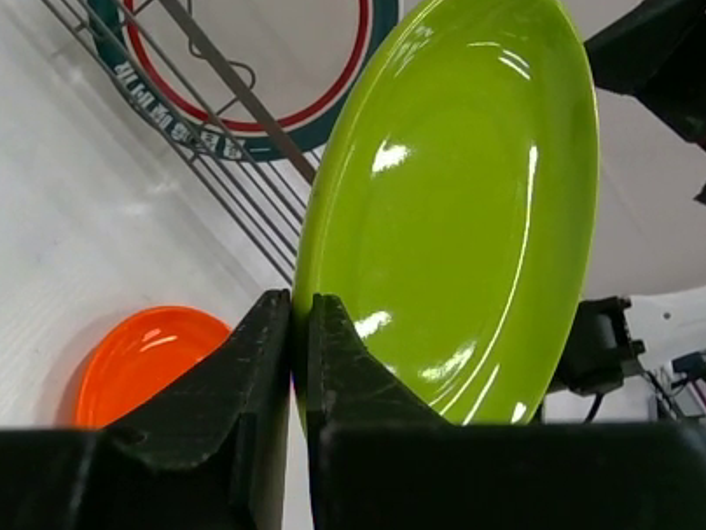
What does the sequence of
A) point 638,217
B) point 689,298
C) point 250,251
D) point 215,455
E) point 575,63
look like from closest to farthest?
point 215,455, point 575,63, point 250,251, point 689,298, point 638,217

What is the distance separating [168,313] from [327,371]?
1.069ft

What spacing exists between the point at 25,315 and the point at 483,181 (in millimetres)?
257

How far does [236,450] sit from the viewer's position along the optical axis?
70 mm

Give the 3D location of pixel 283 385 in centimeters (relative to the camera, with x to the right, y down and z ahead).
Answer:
(-1.2, 2.1, 12.2)

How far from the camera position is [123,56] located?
0.433 meters

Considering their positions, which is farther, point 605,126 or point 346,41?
point 605,126

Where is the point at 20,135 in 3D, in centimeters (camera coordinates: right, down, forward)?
(-19.2, -7.5, 38.3)

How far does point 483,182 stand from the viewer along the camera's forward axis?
21.5 cm

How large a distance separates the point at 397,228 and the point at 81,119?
31.0 centimetres

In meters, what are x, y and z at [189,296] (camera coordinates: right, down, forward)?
(-0.107, 0.020, 0.446)

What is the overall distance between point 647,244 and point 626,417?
0.867ft

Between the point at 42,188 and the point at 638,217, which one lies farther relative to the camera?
the point at 638,217

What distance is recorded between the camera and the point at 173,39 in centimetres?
43.0

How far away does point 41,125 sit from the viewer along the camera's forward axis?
39.7cm

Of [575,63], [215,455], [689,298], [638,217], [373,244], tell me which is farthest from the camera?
[638,217]

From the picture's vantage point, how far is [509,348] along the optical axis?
23.8 cm

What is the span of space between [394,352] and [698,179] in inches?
33.22

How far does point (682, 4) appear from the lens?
12.15 inches

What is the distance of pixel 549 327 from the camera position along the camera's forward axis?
243mm

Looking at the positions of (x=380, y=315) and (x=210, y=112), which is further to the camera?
(x=210, y=112)

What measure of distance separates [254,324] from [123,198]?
1.110 ft

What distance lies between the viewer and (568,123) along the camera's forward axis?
22.6 cm
